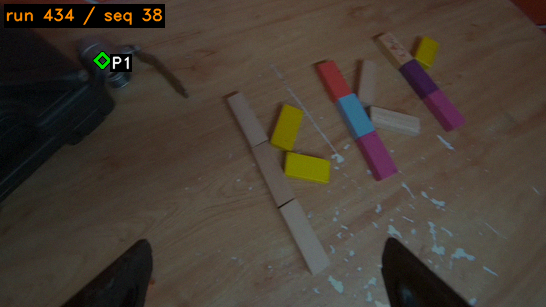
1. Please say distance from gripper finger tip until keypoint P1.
30.0 centimeters
